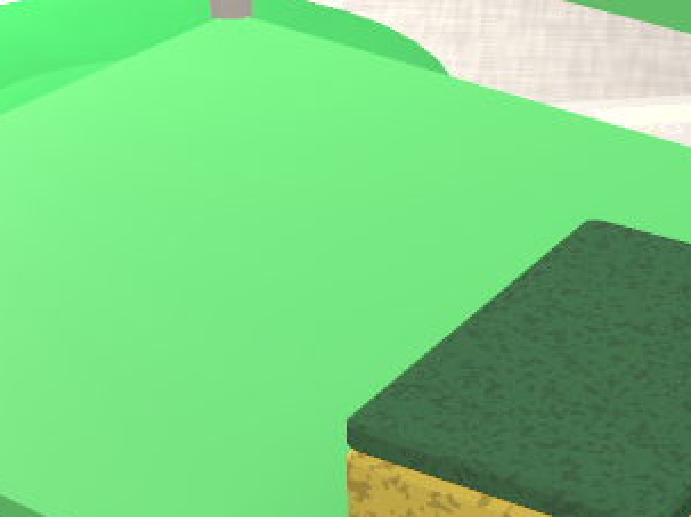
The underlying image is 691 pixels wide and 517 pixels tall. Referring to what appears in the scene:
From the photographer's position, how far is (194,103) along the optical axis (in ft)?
2.01

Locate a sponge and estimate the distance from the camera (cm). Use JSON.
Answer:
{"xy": [605, 447], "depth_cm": 39.5}

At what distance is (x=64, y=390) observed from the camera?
48.3 centimetres

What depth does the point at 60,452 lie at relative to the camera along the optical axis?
0.46 meters

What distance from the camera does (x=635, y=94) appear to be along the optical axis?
0.98m

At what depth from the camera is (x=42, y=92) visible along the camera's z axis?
97.6cm
